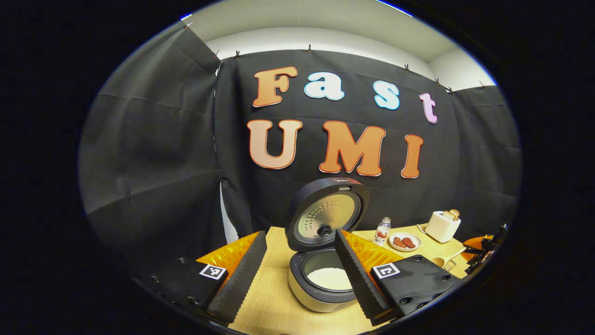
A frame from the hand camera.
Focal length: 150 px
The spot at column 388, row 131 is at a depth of 73.4 cm.
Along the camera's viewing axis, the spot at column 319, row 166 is 80.9 cm out.
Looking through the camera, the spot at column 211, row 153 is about 83.5 cm away.
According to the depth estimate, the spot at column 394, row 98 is 69.8 cm from the camera.
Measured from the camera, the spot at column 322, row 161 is 80.1 cm away.
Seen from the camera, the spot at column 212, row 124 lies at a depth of 83.6 cm.
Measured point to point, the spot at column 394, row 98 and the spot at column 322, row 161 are 68.7 cm apart.
